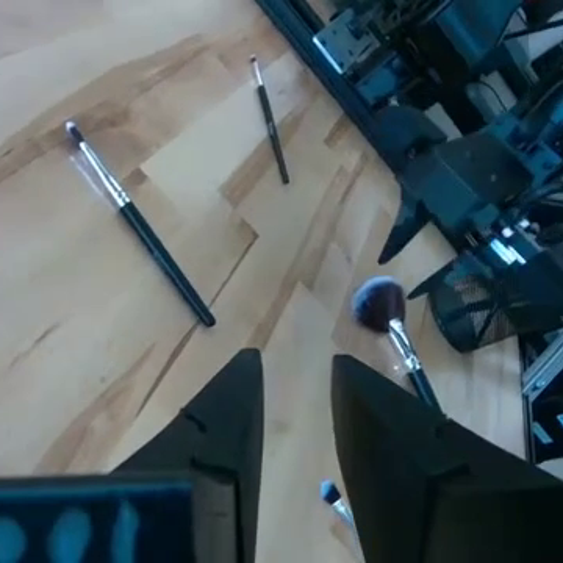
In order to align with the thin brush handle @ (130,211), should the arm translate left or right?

left

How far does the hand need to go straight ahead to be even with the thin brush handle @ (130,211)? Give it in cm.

18.2 centimetres

